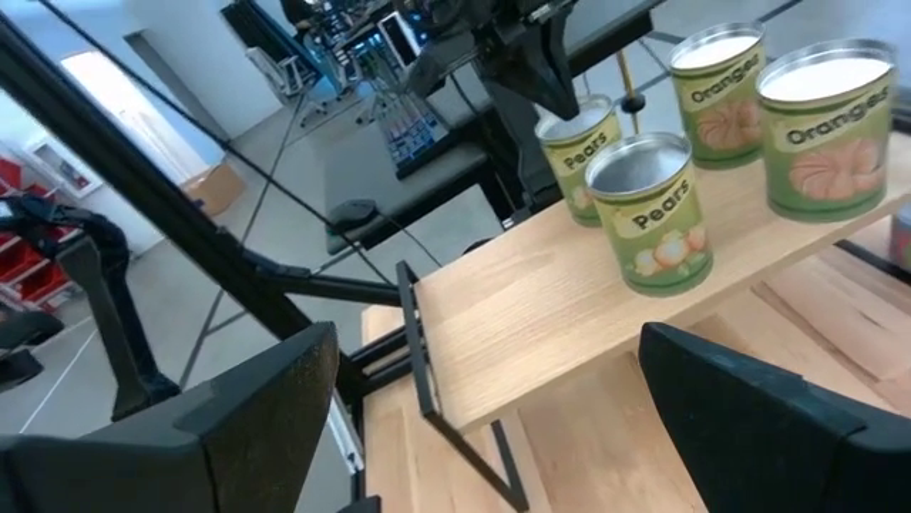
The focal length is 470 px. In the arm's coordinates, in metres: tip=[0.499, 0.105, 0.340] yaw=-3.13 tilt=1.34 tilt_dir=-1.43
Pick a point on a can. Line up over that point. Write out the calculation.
Can: at (641, 173)
Spot straight below the gripper: below the picture
Offset right in the picture: about 0.073 m
Offset up in the picture: about 0.197 m
Picture right, in the arm's axes = (cos(yaw), sin(yaw)) = (cos(-3.13), sin(-3.13)) = (-1.000, -0.012)
Picture up, in the arm's axes = (-sin(yaw), cos(yaw)) = (0.012, -1.000)
Move = offset right * picture right + offset up * picture up = 0.073 * (-1.000, -0.012) + 0.197 * (0.012, -1.000) = (-0.071, -0.198) m
Goal = tip + move = (0.499, 0.105) + (-0.071, -0.198) = (0.428, -0.093) m
Length of the move = sqrt((-0.071)^2 + (-0.198)^2) = 0.210 m
Lined up before the move (within 0.02 m)? 0.210 >= 0.02, so no
